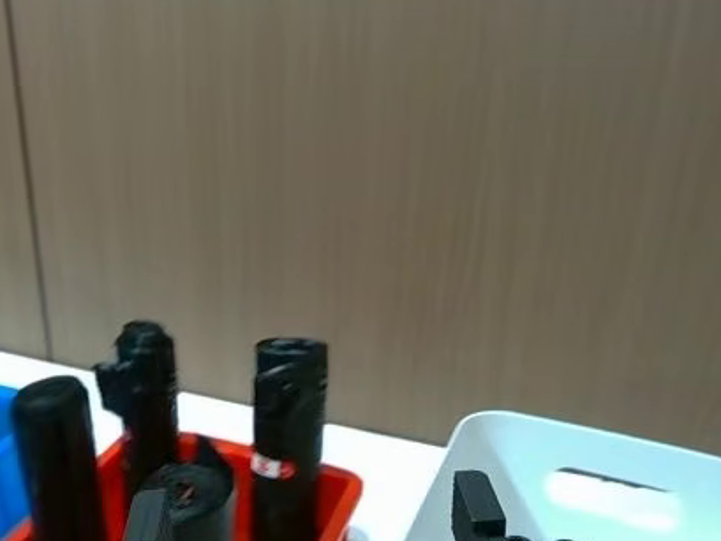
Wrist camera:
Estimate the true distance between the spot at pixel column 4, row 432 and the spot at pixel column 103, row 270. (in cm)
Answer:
19.3
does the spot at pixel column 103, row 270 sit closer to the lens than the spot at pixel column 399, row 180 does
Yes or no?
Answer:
no
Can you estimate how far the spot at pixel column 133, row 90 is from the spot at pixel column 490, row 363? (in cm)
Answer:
39.2
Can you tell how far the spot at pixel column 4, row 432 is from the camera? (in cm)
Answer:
53.5
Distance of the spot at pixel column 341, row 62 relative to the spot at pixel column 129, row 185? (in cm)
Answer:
23.4
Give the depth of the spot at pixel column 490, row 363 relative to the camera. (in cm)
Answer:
59.2
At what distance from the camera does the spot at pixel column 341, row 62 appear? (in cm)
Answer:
54.9
